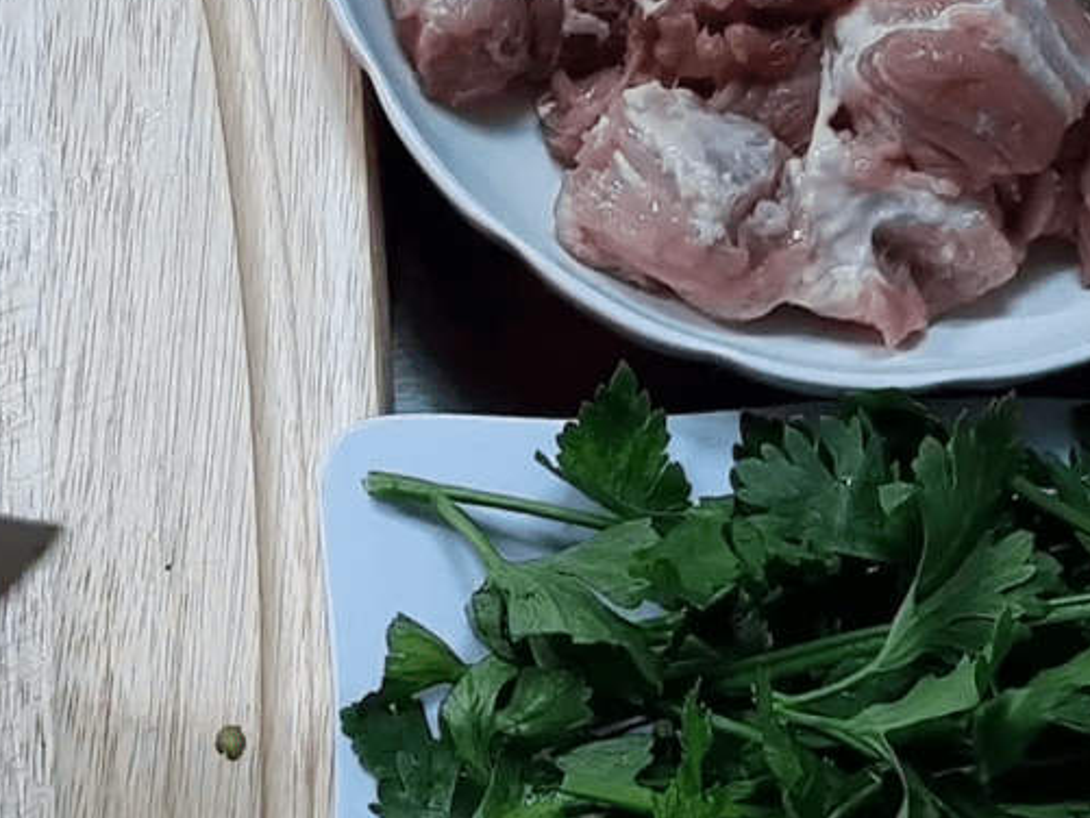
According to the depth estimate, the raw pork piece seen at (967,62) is 452 millimeters from the camera.
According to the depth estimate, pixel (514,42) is 479 millimeters from the camera.
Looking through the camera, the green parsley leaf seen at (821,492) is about 431 millimeters away.
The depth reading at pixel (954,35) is 452 millimeters.
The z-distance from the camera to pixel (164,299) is 481 millimeters.
